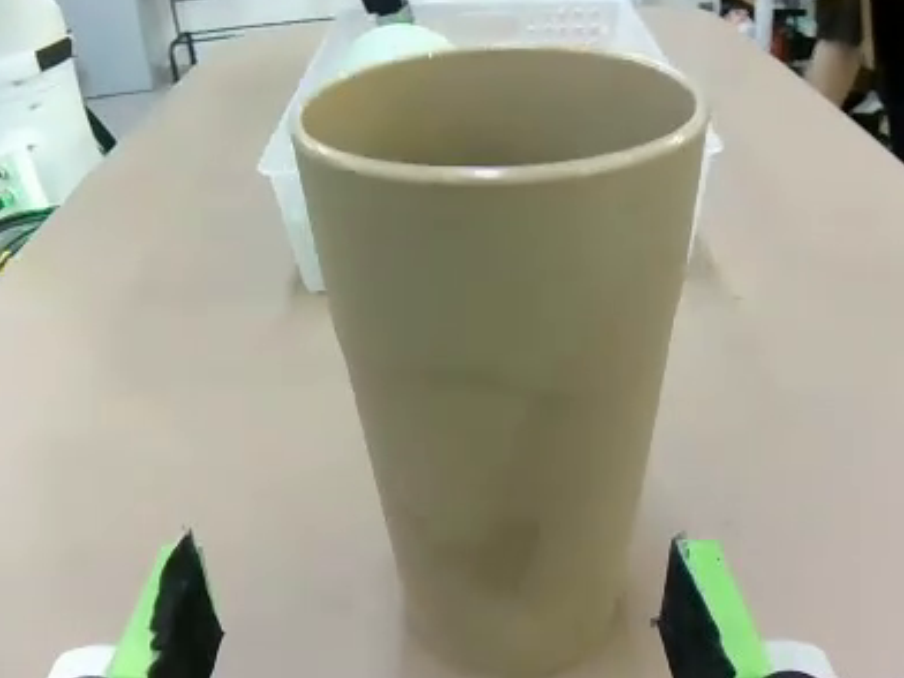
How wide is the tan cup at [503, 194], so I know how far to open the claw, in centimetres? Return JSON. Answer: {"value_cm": 6.8}
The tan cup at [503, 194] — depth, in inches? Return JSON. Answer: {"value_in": 5.2}
